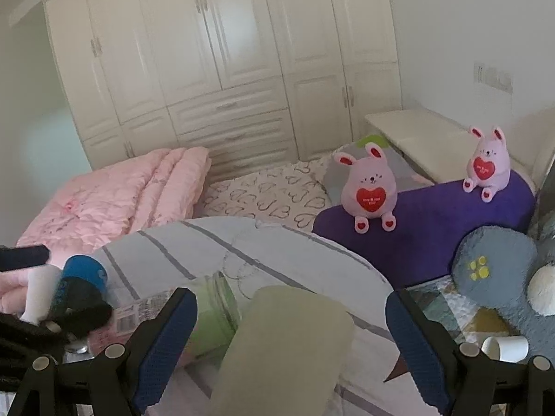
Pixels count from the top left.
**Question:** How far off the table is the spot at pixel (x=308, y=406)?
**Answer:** roughly 4.7 cm

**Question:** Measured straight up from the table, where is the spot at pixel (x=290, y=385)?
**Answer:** roughly 5.6 cm

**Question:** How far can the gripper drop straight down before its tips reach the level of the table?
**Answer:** roughly 10.4 cm

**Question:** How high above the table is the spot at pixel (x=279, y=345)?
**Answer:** roughly 6.3 cm

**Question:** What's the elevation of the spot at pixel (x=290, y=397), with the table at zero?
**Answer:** roughly 5.4 cm

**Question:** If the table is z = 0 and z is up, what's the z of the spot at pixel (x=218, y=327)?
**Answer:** roughly 4.0 cm

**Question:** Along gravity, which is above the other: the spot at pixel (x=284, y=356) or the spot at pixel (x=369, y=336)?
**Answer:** the spot at pixel (x=284, y=356)

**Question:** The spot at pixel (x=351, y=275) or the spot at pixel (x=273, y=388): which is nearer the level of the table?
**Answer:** the spot at pixel (x=351, y=275)

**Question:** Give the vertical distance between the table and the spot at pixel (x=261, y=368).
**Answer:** roughly 6.0 cm

